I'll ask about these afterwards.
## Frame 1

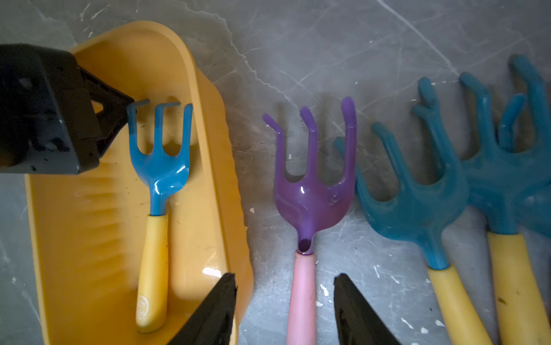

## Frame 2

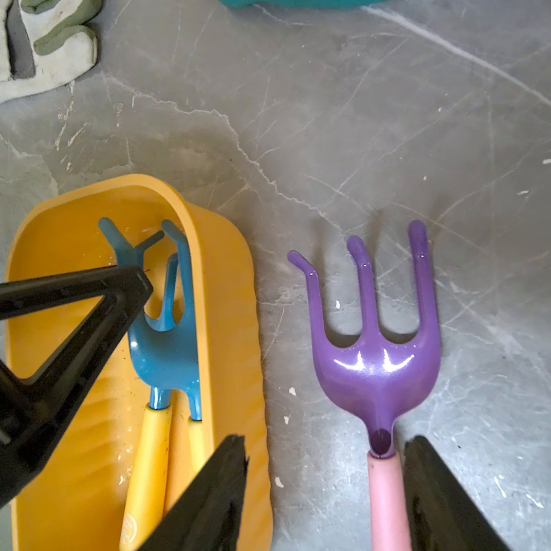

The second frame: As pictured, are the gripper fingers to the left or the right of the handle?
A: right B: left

A

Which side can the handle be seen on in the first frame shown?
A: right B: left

A

